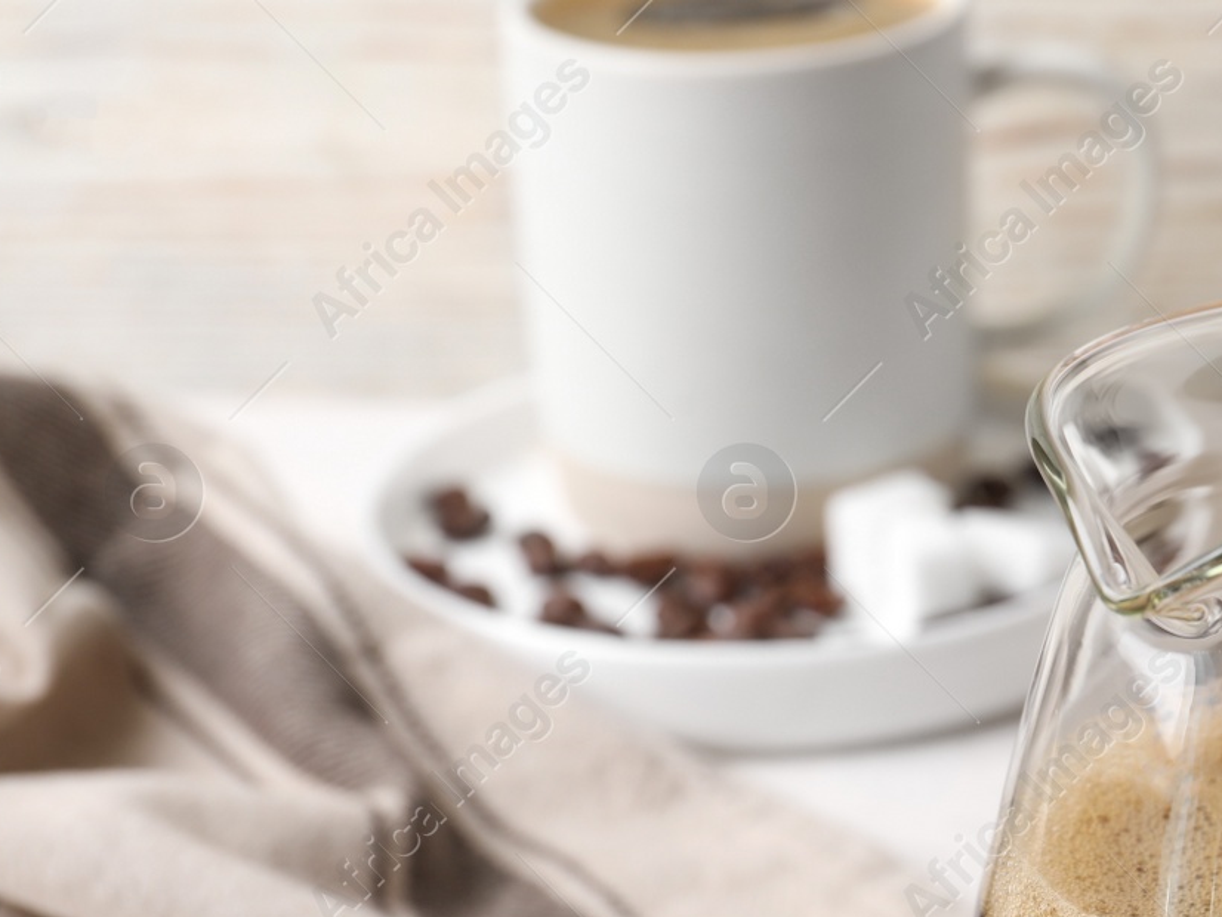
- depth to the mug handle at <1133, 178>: 653 millimetres
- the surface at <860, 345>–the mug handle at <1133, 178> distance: 95 millimetres
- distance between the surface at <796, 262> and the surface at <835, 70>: 33 millimetres
